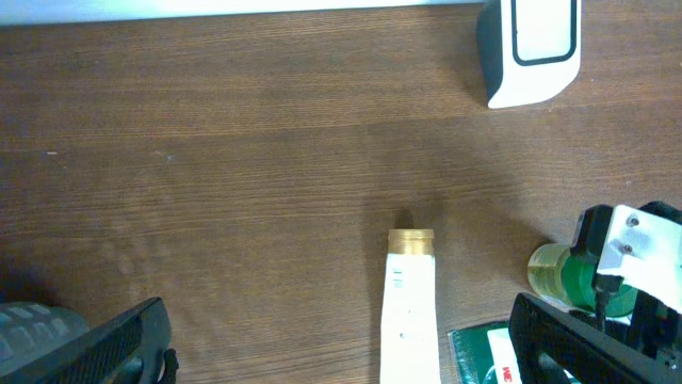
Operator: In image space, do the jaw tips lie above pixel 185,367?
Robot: Yes.
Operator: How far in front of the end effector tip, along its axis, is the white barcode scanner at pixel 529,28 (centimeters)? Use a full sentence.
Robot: The gripper's remaining advance to be level with the white barcode scanner at pixel 529,28 is 32.6 centimeters.
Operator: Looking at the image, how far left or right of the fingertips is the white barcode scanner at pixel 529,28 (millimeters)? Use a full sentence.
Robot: The side-to-side move that centers the gripper on the white barcode scanner at pixel 529,28 is 194 millimeters to the right.
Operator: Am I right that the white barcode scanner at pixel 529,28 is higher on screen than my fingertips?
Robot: Yes.
